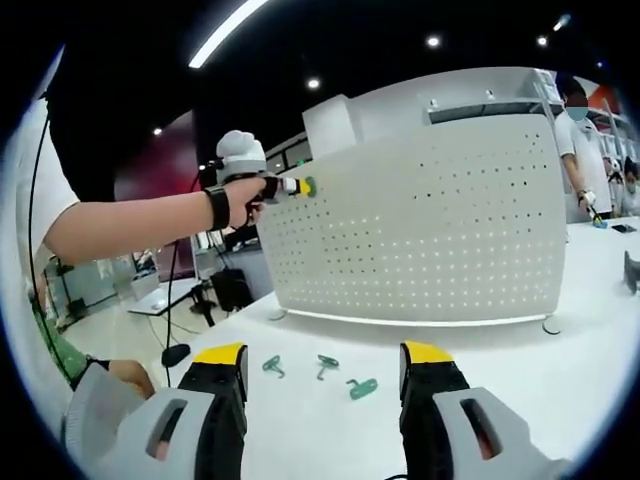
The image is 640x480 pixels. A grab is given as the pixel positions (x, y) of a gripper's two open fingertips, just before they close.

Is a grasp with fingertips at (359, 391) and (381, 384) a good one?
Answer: No

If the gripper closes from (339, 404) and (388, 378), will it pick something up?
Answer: Yes

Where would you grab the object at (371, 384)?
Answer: [[345, 399], [381, 381]]

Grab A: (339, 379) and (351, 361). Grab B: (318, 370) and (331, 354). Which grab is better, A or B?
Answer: B

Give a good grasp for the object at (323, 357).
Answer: [[322, 371], [335, 355]]

